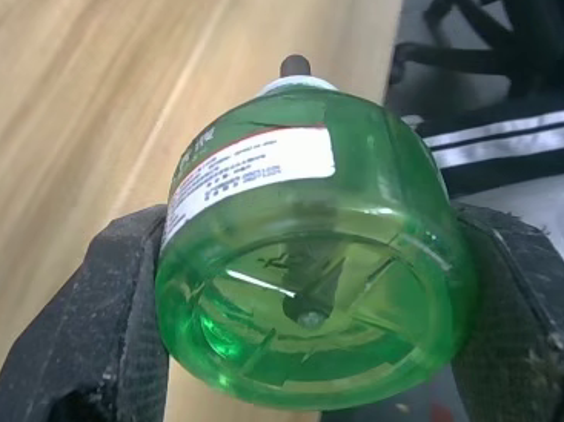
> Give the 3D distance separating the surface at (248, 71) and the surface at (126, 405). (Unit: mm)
240mm
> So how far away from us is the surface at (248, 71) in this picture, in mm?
287mm
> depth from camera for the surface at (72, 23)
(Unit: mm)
264mm
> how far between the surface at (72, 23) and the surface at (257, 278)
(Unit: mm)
228mm
